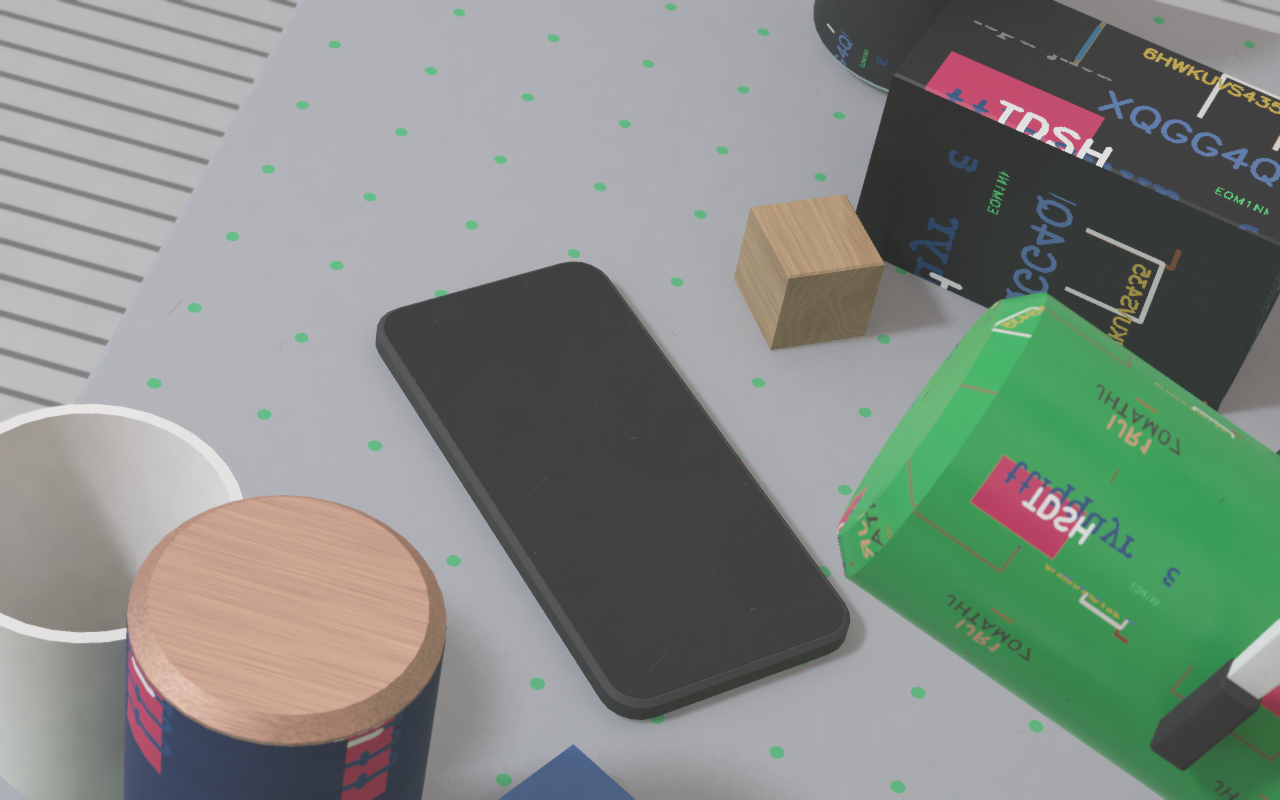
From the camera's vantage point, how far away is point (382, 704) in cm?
55.1

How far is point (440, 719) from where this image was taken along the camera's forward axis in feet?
2.296

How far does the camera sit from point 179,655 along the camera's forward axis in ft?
1.803

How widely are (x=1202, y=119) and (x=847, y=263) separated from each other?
0.114 meters

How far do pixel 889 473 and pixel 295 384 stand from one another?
0.925 ft

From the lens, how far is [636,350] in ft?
2.595

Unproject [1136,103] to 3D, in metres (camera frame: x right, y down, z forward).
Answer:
(0.147, -0.088, 0.806)

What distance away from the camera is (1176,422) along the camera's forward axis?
0.525m

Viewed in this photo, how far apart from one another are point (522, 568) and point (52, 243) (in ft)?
4.687

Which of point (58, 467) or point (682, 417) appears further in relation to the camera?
point (682, 417)

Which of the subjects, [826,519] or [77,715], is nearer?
[77,715]

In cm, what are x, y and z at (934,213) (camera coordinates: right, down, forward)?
(8.9, -5.6, 82.4)

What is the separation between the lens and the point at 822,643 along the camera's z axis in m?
0.727

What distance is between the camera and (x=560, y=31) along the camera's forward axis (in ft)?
2.955

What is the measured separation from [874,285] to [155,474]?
24.3 centimetres

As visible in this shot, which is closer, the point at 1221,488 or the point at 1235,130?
the point at 1221,488

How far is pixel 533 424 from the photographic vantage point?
2.509ft
